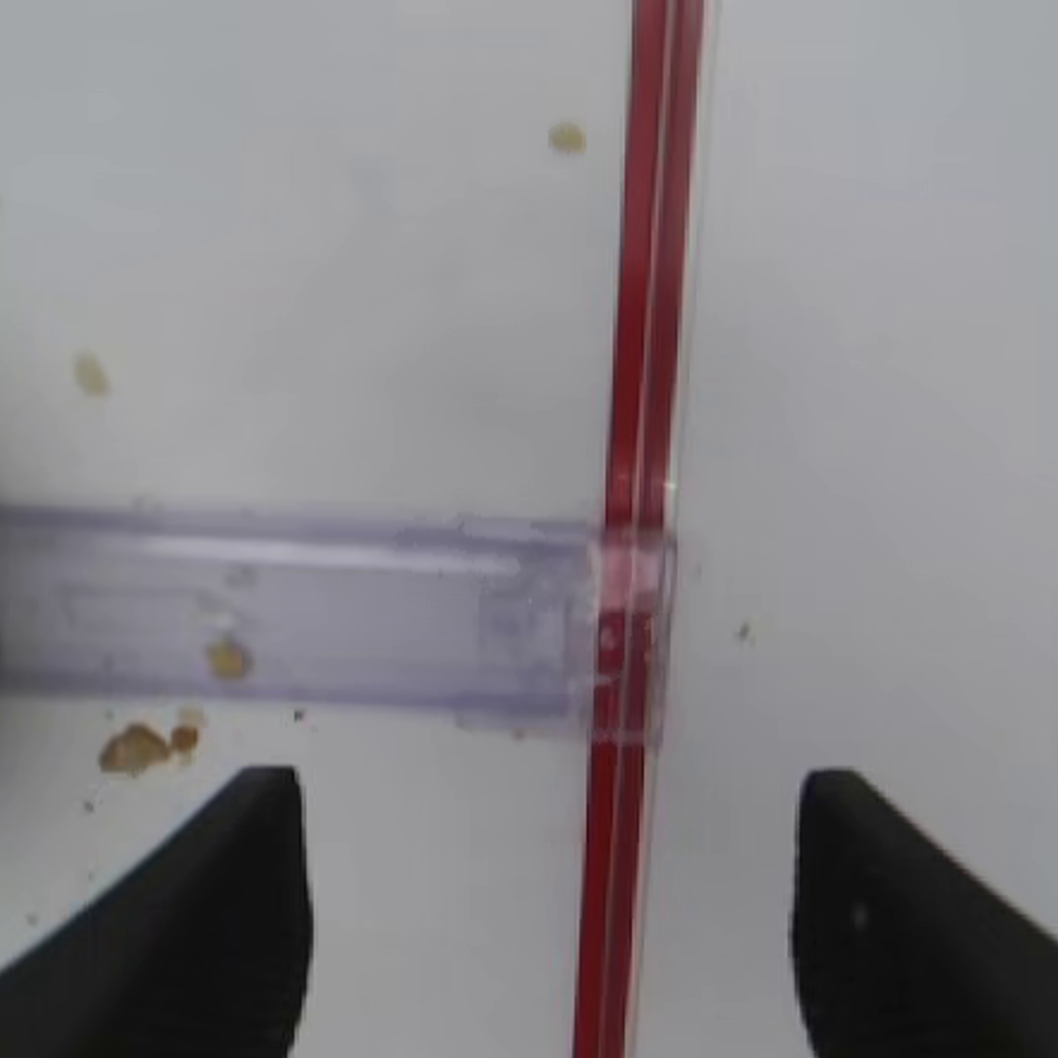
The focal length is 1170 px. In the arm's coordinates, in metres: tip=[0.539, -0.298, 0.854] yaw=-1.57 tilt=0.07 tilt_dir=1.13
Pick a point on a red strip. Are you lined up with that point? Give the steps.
Red strip: pixel (633, 578)
Where the gripper would land: (581, 559)
Gap right in the picture ~ 0.009 m
Gap up in the picture ~ -0.003 m
Picture right, in the arm's axes = (cos(yaw), sin(yaw)) = (cos(-1.57), sin(-1.57)) = (0.001, -1.000)
Picture up, in the arm's axes = (-sin(yaw), cos(yaw)) = (1.000, 0.001)
Move = gap right * picture right + gap up * picture up = 0.009 * (0.001, -1.000) + (-0.003) * (1.000, 0.001) = (-0.003, -0.009) m
Target = tip + move = (0.539, -0.298) + (-0.003, -0.009) = (0.536, -0.307) m
Distance to move = sqrt((-0.003)**2 + (-0.009)**2) = 0.009 m
Lined up (within 0.02 m)? 0.009 < 0.02, so yes
